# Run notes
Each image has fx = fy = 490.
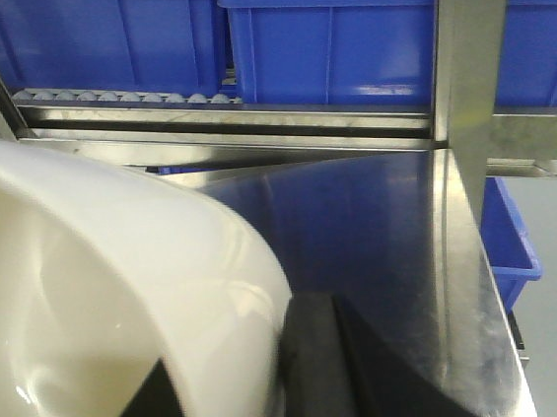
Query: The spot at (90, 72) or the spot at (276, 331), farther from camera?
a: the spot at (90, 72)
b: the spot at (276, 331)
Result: a: the spot at (90, 72)
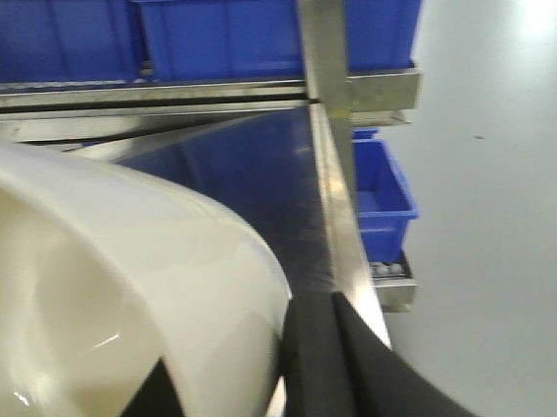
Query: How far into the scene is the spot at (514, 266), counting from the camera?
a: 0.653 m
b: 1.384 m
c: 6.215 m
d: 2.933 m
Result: b: 1.384 m
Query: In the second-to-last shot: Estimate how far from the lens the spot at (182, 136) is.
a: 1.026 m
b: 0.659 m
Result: b: 0.659 m
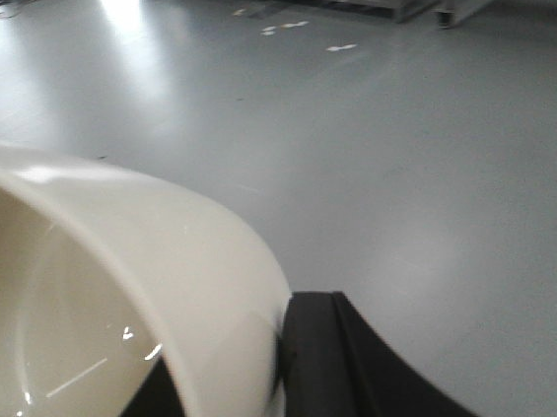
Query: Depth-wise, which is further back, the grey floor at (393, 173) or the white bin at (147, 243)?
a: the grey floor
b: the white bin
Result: a: the grey floor
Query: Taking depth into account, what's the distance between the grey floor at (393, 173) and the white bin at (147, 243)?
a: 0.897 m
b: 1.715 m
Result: b: 1.715 m
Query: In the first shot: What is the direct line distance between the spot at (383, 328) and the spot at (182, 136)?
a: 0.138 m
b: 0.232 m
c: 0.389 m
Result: c: 0.389 m
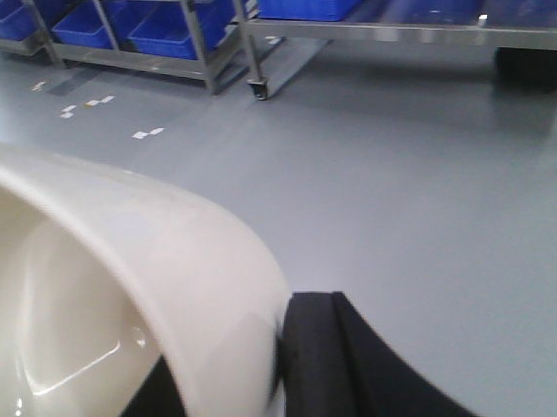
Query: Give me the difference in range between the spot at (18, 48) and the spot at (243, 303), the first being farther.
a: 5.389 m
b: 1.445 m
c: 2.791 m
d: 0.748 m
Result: c: 2.791 m
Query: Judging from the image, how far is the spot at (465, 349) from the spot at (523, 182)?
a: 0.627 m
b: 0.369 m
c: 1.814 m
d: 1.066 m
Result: a: 0.627 m
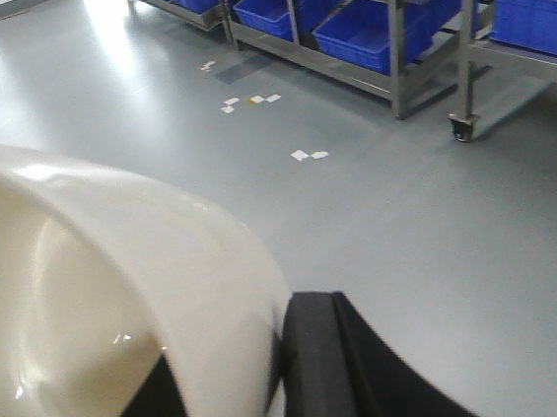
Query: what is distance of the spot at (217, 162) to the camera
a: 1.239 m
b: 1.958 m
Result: b: 1.958 m
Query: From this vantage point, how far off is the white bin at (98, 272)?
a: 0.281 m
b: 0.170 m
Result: b: 0.170 m
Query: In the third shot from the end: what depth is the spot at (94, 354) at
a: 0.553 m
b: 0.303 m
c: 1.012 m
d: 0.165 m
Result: d: 0.165 m
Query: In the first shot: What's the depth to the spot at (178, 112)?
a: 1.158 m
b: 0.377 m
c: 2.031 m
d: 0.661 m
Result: d: 0.661 m
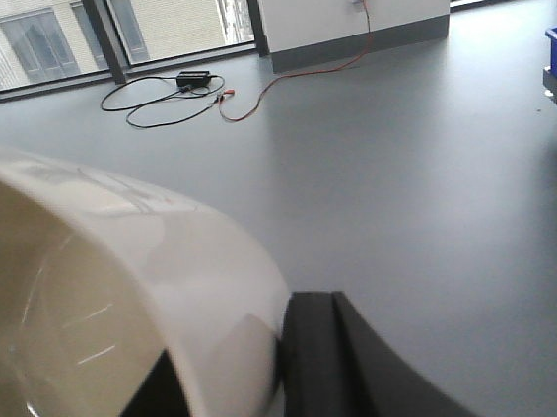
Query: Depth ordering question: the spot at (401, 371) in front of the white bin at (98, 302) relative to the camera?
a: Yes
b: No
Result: a: Yes
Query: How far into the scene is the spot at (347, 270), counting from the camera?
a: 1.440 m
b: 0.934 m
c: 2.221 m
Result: a: 1.440 m
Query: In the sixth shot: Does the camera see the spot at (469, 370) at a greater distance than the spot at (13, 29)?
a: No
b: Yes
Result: a: No
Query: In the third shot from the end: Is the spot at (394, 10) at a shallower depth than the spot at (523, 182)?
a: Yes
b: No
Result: b: No
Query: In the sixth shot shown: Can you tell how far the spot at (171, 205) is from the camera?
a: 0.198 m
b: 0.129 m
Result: b: 0.129 m
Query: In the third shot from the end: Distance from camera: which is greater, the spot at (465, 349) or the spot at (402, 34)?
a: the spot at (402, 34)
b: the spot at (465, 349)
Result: a: the spot at (402, 34)
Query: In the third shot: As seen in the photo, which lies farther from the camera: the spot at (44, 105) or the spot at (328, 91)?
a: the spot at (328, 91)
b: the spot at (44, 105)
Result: b: the spot at (44, 105)
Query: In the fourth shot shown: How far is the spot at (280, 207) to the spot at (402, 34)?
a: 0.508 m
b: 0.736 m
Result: b: 0.736 m
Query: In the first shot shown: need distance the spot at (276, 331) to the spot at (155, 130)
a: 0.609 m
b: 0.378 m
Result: a: 0.609 m
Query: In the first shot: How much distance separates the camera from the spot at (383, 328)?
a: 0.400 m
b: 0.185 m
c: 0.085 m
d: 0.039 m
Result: a: 0.400 m
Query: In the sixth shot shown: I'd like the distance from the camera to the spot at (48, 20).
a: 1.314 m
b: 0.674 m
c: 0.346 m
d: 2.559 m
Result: d: 2.559 m
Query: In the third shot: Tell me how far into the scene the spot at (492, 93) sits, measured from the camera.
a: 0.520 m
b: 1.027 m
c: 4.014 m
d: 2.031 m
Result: d: 2.031 m
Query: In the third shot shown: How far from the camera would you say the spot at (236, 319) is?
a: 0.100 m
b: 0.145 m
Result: a: 0.100 m
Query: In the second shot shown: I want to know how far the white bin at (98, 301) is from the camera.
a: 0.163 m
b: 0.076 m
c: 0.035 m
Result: a: 0.163 m
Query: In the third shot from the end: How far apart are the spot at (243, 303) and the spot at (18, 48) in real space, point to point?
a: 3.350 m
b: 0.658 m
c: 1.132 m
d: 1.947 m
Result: a: 3.350 m
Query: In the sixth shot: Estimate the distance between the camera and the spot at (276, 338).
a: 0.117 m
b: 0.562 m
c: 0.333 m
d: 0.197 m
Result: a: 0.117 m
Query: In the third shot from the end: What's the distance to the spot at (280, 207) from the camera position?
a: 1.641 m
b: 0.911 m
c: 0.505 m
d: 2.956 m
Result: a: 1.641 m
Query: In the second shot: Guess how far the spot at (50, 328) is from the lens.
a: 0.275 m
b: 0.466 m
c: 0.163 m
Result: c: 0.163 m
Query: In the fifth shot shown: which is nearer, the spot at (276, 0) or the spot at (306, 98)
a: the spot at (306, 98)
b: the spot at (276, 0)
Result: a: the spot at (306, 98)
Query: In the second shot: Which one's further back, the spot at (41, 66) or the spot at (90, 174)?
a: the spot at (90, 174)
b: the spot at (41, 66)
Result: b: the spot at (41, 66)
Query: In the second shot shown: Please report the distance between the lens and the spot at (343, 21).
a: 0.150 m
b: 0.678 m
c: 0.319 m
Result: b: 0.678 m
